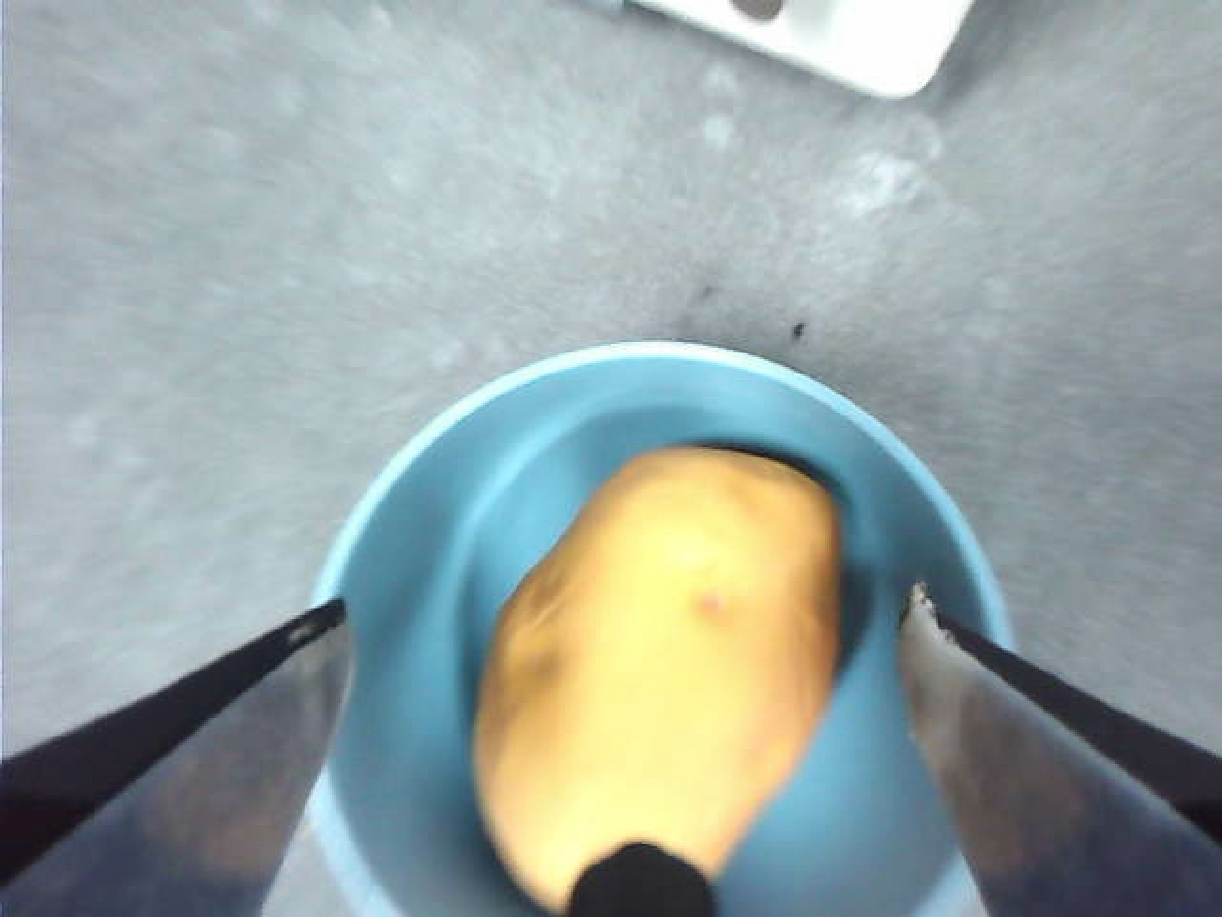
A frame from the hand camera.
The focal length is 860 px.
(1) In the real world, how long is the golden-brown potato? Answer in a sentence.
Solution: The real-world length of the golden-brown potato comes to approximately 9.3 cm.
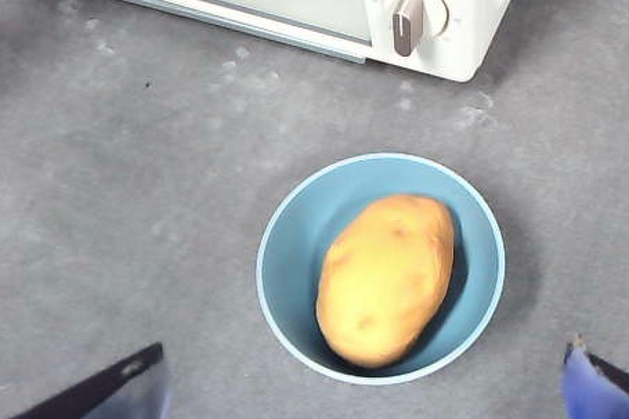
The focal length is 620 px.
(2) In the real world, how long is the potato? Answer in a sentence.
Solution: The real-world length of the potato comes to approximately 9.1 cm.
